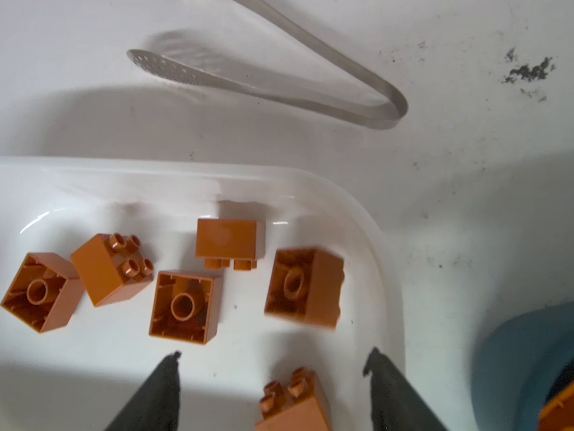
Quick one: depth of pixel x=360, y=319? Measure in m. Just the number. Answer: 0.181
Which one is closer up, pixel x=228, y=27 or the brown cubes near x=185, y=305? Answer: brown cubes near x=185, y=305
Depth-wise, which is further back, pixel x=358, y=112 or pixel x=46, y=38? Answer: pixel x=46, y=38
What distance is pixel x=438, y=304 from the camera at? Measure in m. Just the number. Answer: 0.181
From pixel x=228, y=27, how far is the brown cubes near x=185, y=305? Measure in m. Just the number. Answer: 0.172
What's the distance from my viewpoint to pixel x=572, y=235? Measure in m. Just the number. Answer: 0.178
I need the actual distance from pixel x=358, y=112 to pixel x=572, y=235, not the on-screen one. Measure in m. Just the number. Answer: 0.131
